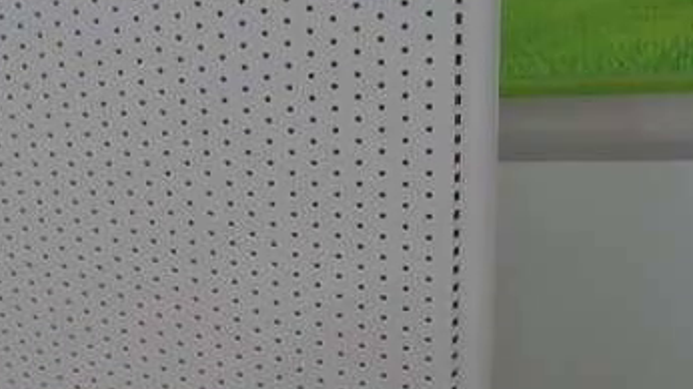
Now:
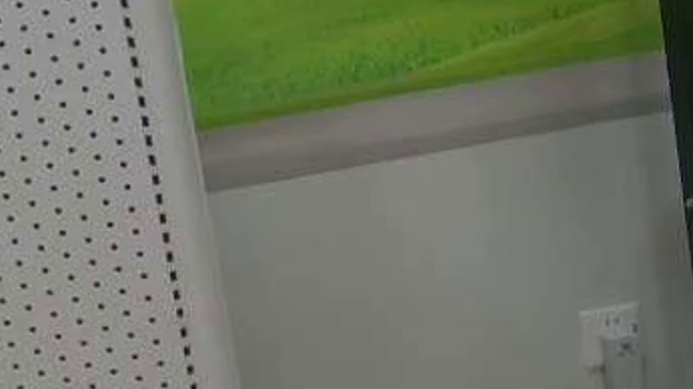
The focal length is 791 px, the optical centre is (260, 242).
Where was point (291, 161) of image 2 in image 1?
[581, 143]
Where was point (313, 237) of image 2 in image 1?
[587, 224]
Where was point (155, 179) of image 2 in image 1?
[455, 231]
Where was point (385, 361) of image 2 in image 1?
[636, 360]
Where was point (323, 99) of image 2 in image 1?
[632, 83]
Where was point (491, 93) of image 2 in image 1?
out of view
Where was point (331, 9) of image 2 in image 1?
out of view
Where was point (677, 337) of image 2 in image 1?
out of view
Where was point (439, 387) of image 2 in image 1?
out of view
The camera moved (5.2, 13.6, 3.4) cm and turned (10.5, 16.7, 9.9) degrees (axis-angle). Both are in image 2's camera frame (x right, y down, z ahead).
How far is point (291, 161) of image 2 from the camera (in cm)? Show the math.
In image 1: (581, 143)
Lens distortion: small
Corrected for the turn = (581, 143) rotated by (-10.5, -16.7, -9.9) degrees = (326, 260)
Disparity in y = 260 - 161 = 99 px
Pixels from centre = 260 - 242 = 18 px
Depth = (focal length · move down - pixels from centre · move ahead) / disparity = (791 · 13.6 - 18 · 3.4) / 99 = (10757.6 - 61.2) / 99 = 10696.4 / 99 = 108.0 cm
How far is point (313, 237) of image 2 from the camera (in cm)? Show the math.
In image 1: (587, 224)
Lens distortion: small
Corrected for the turn = (587, 224) rotated by (-10.5, -16.7, -9.9) degrees = (346, 333)
Disparity in y = 333 - 237 = 96 px
Pixels from centre = 333 - 242 = 91 px
Depth = (focal length · move down - pixels from centre · move ahead) / disparity = (791 · 13.6 - 91 · 3.4) / 96 = (10757.6 - 309.4) / 96 = 10448.2 / 96 = 108.8 cm
